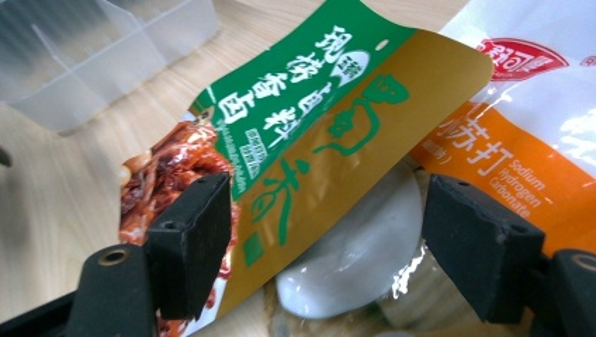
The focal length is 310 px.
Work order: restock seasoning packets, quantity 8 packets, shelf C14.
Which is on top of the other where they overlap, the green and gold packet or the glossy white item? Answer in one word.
Packet
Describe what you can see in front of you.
Your dark gripper fingers are over a wooden surface with a green and gold seasoning packet, a glossy white item, a white and orange packet labelled sodium hydrogen carbonate, and a clear plastic container in the corner.
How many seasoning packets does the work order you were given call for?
It calls for 8 packets.
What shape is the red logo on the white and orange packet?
It is roughly oval.
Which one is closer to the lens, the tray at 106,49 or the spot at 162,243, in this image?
spot at 162,243
